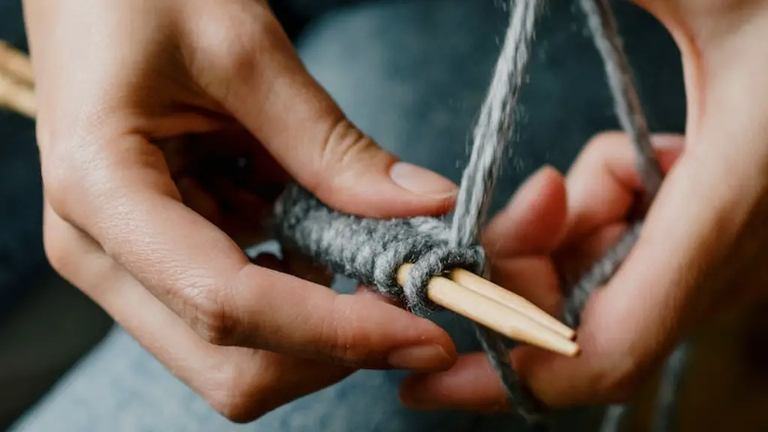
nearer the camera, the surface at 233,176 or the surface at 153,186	the surface at 153,186
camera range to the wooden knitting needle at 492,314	277 millimetres
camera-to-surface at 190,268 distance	300 millimetres
